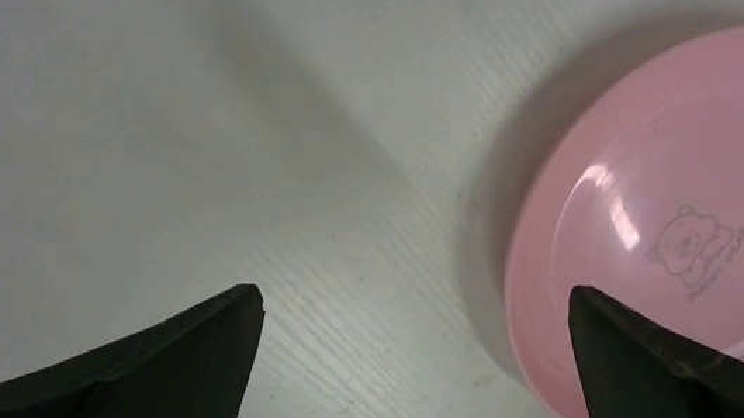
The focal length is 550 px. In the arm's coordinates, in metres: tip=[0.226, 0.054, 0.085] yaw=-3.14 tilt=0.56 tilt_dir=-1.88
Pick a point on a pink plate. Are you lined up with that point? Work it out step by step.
Pink plate: at (715, 193)
Spot straight below the gripper: (392, 203)
Error right in the picture ≈ 0.146 m
Error up in the picture ≈ -0.005 m
Picture right, in the arm's axes = (cos(yaw), sin(yaw)) = (cos(-3.14), sin(-3.14)) = (-1.000, -0.002)
Picture up, in the arm's axes = (-sin(yaw), cos(yaw)) = (0.002, -1.000)
Move = error right * picture right + error up * picture up = 0.146 * (-1.000, -0.002) + (-0.005) * (0.002, -1.000) = (-0.146, 0.005) m
Goal = tip + move = (0.226, 0.054) + (-0.146, 0.005) = (0.080, 0.059) m
Length of the move = sqrt((-0.146)^2 + 0.005^2) = 0.146 m
Lined up (within 0.02 m)? 0.146 >= 0.02, so no
